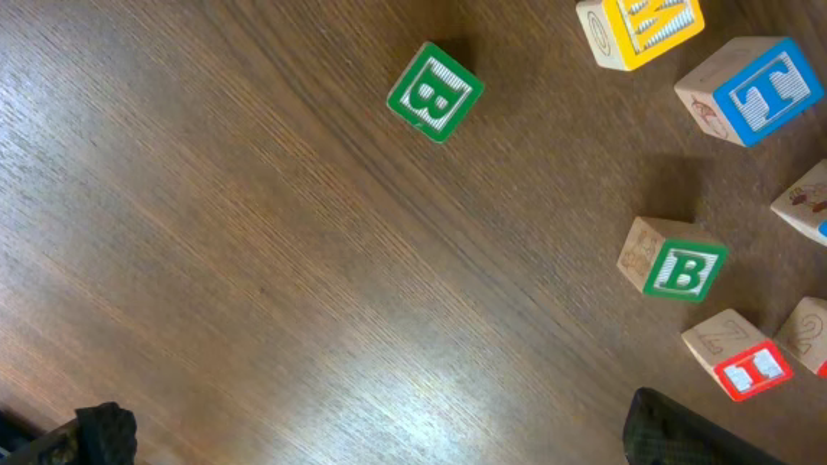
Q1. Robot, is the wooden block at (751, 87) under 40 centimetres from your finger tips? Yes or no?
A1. yes

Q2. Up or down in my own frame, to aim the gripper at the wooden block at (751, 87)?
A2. up

